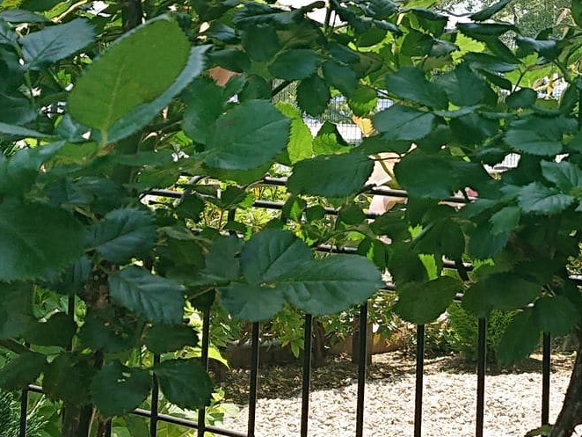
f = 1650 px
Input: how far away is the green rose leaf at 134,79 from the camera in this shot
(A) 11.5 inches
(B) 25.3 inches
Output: (B)
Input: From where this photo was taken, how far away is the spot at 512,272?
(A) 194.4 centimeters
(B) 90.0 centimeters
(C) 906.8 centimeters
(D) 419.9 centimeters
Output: (B)
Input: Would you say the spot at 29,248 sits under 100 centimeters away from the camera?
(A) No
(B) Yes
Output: (B)
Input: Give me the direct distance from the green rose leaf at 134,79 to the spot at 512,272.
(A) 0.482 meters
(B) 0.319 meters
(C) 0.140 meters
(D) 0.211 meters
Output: (B)
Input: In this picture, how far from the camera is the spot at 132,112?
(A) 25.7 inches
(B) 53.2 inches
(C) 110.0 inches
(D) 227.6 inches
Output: (A)
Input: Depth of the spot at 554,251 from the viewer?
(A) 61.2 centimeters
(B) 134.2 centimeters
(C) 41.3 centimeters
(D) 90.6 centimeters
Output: (D)
